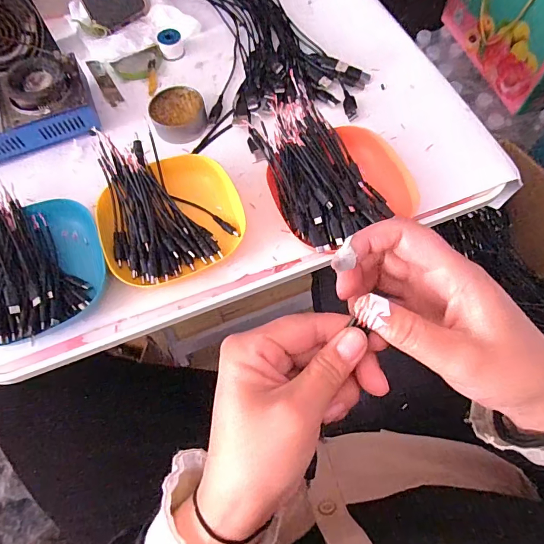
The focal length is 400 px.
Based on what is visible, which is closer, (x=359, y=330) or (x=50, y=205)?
(x=359, y=330)

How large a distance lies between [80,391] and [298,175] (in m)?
0.383

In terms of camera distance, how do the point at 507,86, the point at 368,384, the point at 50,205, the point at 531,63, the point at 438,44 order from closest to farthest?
1. the point at 368,384
2. the point at 50,205
3. the point at 531,63
4. the point at 507,86
5. the point at 438,44

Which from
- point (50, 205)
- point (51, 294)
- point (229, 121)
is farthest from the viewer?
point (229, 121)

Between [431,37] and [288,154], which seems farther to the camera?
[431,37]

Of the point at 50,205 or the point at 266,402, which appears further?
the point at 50,205

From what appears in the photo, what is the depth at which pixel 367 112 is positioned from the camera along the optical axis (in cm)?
47.3

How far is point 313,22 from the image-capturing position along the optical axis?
53.7 centimetres

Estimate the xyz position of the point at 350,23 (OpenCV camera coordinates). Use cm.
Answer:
(10.5, -33.3, 53.3)

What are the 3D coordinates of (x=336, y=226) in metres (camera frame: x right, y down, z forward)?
(0.061, -0.043, 0.375)

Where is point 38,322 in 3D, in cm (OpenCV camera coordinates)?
(-20.5, 4.4, 34.8)

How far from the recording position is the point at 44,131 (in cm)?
45.0

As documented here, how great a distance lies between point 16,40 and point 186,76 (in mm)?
214

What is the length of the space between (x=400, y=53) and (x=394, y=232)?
39.9 cm

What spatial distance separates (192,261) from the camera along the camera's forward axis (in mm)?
391

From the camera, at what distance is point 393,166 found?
41.1 centimetres

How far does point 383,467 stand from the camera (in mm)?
319

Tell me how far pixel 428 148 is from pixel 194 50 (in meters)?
0.331

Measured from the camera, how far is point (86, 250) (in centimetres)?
41.1

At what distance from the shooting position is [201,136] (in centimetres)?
47.0

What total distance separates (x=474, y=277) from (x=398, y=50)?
0.417m

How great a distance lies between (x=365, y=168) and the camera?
1.394ft

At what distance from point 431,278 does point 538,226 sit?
2.082ft
